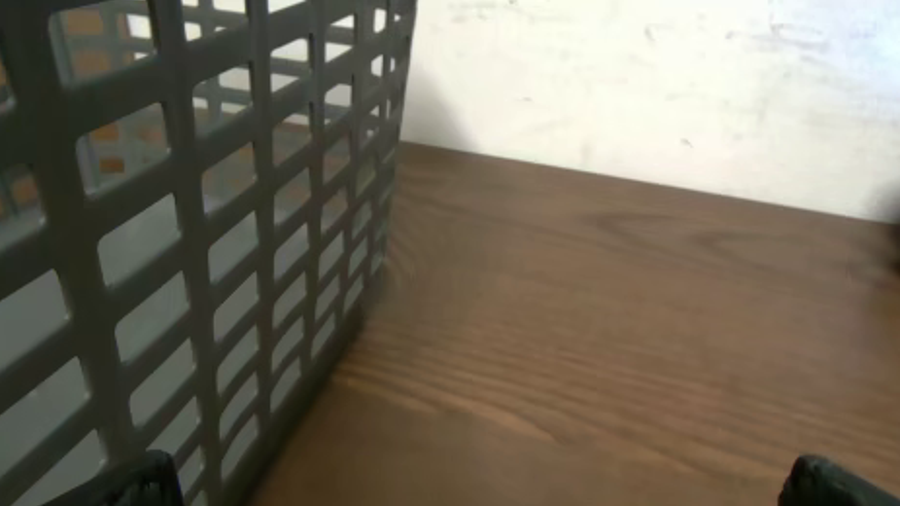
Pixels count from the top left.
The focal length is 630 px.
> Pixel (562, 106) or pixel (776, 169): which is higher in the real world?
pixel (562, 106)
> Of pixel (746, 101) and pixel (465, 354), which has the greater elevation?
pixel (746, 101)
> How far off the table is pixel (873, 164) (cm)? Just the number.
4.9
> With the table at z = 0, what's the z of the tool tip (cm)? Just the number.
16.3
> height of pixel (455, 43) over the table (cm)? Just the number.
9.8
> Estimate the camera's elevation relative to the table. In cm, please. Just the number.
24.3
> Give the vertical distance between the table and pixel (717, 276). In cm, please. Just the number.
0.0
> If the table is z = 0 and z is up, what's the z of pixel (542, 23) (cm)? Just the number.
12.5
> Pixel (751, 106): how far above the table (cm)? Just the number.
8.2
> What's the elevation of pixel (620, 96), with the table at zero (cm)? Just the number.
7.3
